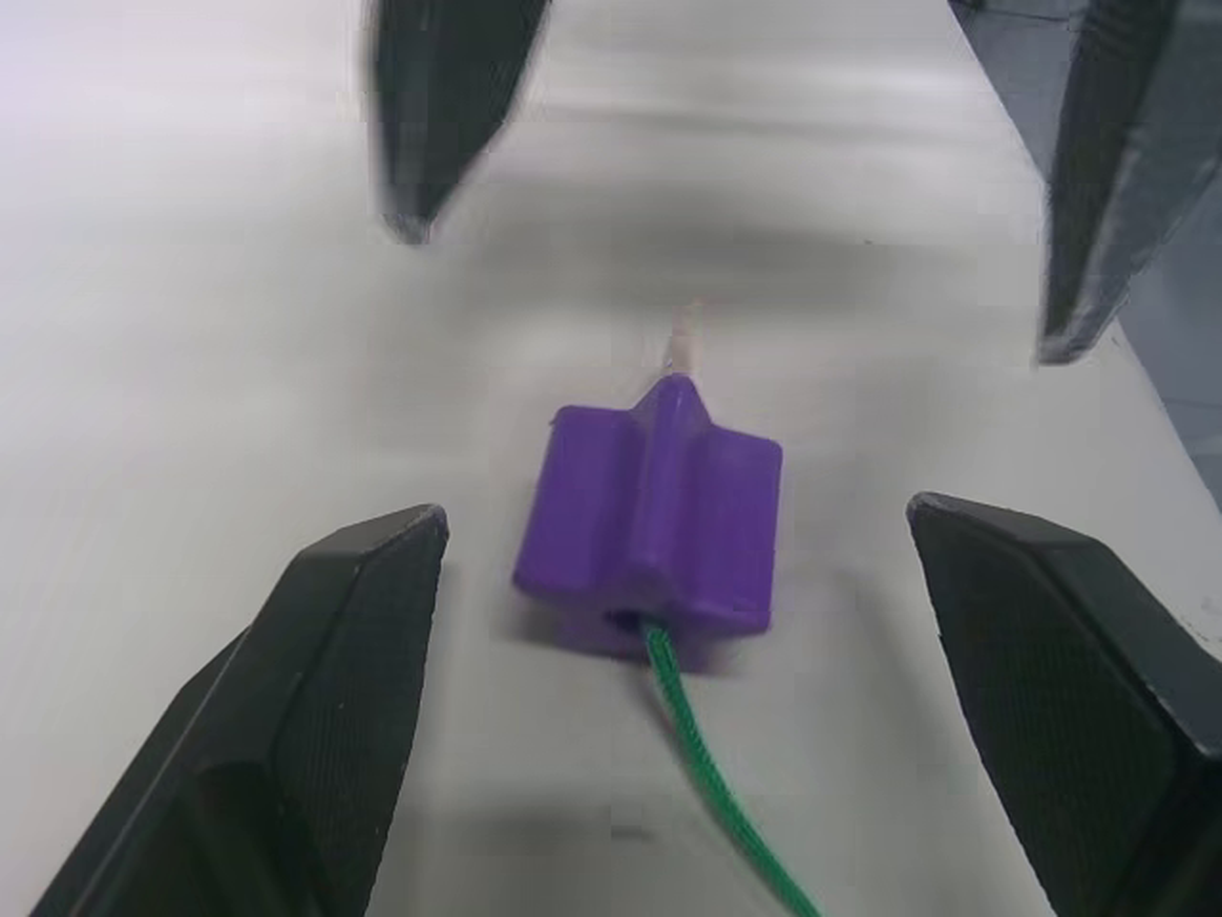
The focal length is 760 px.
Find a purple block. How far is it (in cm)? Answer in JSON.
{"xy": [655, 497], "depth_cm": 8.7}
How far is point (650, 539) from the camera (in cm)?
8.3
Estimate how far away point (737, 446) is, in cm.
9.8
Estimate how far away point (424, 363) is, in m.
0.127
